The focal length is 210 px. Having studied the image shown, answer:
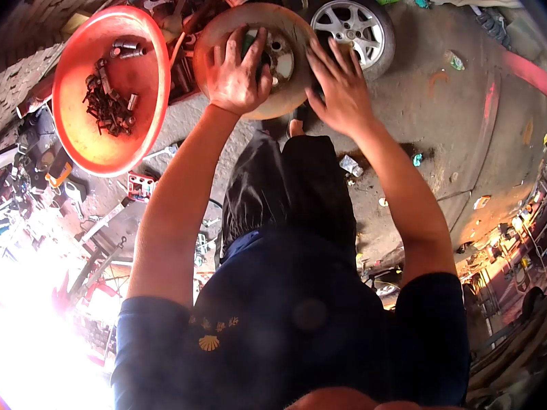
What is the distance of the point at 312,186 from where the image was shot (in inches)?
24.59

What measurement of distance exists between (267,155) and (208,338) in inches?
26.37

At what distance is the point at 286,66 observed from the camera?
0.317 metres

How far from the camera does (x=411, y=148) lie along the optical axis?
4.159 ft

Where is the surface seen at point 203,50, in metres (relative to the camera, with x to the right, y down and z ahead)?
(-0.124, -0.279, 0.287)

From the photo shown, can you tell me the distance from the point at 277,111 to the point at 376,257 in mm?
2352

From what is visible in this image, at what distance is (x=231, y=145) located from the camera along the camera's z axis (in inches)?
50.36

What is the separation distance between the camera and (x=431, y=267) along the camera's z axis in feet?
0.831

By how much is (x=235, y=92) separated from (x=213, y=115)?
5.5cm

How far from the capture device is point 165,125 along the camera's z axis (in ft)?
3.795

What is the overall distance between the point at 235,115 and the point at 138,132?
0.845ft

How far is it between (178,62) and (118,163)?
271mm

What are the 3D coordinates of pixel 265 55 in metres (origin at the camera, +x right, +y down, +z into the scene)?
(-0.013, -0.256, 0.292)

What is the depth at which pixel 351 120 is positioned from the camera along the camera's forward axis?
0.328m

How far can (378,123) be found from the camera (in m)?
0.331

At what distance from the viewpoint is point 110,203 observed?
161.1 cm

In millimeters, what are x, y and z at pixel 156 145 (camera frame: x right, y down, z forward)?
(-815, -416, 1265)
